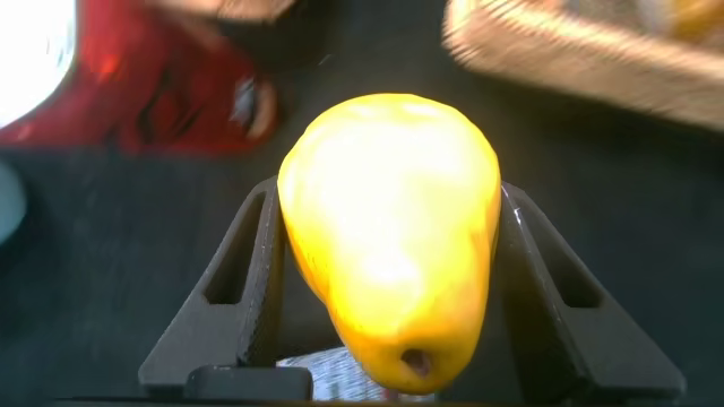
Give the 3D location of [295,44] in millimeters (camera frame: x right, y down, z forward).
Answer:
(-37, -95, 213)

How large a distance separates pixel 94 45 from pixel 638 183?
25.0 centimetres

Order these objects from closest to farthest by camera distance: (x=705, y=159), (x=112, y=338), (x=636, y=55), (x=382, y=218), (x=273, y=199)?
(x=382, y=218)
(x=273, y=199)
(x=636, y=55)
(x=705, y=159)
(x=112, y=338)

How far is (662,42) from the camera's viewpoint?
5.41 inches

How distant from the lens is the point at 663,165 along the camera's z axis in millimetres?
202

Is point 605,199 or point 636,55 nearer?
point 636,55

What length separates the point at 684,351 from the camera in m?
0.213

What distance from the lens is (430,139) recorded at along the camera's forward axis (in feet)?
0.306

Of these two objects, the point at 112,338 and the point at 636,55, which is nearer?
the point at 636,55

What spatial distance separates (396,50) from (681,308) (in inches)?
8.73

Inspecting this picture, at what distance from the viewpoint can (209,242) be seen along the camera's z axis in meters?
0.232

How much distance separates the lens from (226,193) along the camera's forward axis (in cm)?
22.7

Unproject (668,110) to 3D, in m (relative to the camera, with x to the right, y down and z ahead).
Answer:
(0.167, -0.053, 0.197)

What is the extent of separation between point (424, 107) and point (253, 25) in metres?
0.157

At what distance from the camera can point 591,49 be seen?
147 millimetres

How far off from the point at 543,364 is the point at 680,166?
186 mm

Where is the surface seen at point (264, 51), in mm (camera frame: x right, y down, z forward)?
(-56, -91, 215)

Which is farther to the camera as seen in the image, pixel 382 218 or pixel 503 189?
pixel 503 189

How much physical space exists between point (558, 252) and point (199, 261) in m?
0.208

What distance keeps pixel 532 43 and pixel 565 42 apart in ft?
0.057

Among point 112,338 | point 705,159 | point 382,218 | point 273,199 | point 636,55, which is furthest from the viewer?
point 112,338

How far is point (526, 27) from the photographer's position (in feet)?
0.478

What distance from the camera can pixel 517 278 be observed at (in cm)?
10.1
